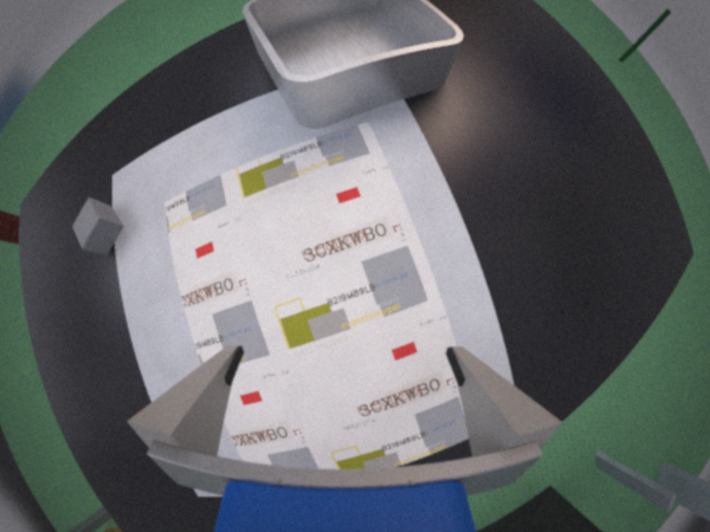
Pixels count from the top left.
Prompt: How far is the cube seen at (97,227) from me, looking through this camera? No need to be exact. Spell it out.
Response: Nineteen centimetres.

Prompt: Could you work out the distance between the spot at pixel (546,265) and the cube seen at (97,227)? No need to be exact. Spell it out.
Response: Forty-three centimetres.

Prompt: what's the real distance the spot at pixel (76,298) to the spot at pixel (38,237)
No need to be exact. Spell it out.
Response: Seventeen centimetres.

